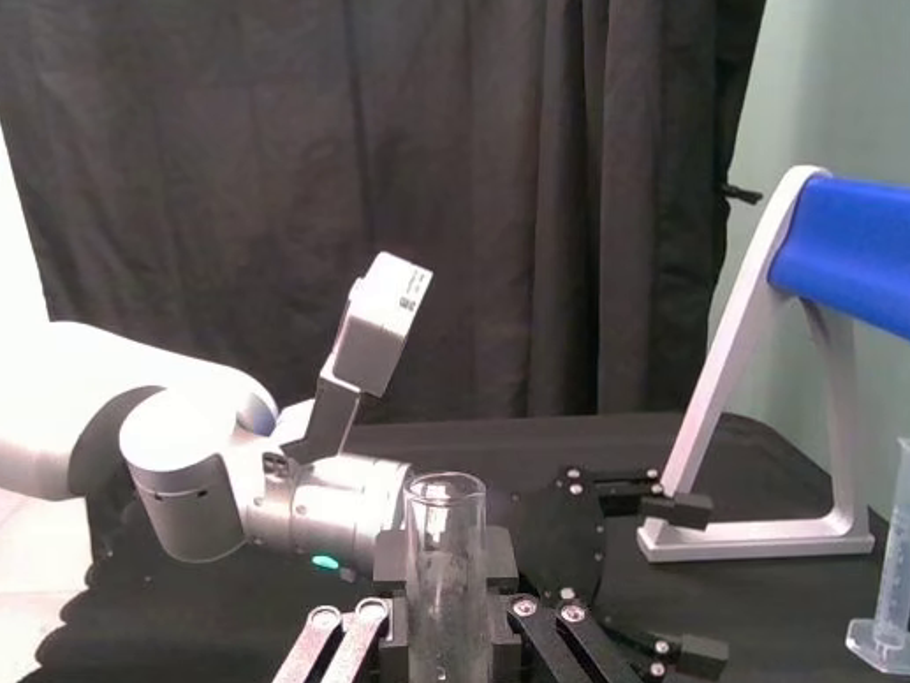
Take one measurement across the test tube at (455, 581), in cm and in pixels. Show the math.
Real size ≈ 1.7 cm
Opposite edges: (405, 583), (486, 581)
Size in the image = √((486 - 405)² + (583 - 581)²) = 81 px
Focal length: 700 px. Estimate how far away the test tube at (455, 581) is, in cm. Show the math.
Distance from the camera = focal length × real size / size in the image = 700 × 1.7 / 81 = 14.7 cm
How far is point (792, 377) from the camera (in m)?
1.154
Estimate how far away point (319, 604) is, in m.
0.466
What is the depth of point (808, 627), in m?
0.428
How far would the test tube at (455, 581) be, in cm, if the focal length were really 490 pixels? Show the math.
Distance from the camera = focal length × real size / size in the image = 490 × 1.7 / 81 = 10.3 cm
